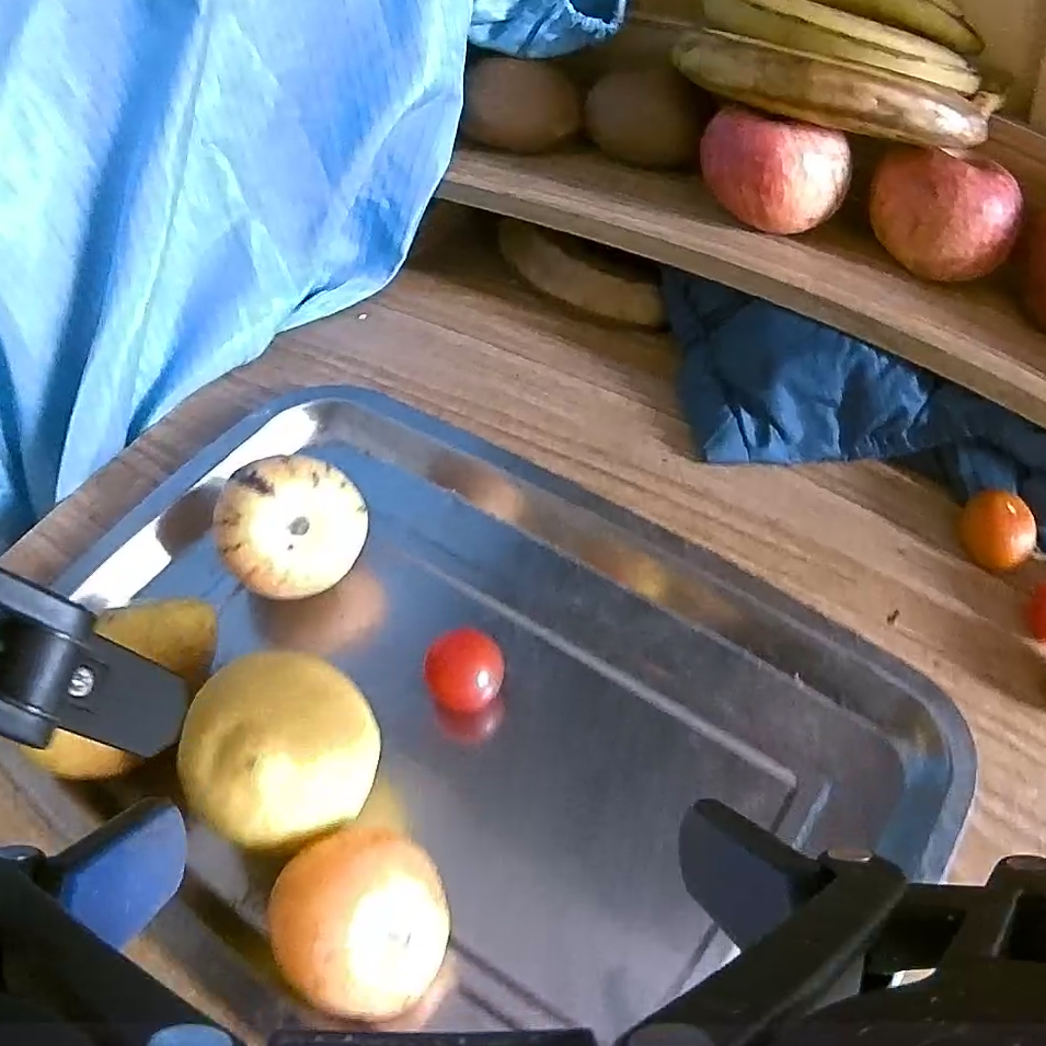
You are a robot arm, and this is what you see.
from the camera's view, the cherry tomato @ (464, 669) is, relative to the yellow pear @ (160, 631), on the right.
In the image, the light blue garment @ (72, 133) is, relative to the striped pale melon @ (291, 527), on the left.
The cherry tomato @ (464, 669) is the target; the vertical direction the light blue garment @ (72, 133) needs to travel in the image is down.
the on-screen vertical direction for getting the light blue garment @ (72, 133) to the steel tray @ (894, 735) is down
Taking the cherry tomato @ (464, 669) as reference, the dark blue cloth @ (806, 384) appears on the right side in the photo.
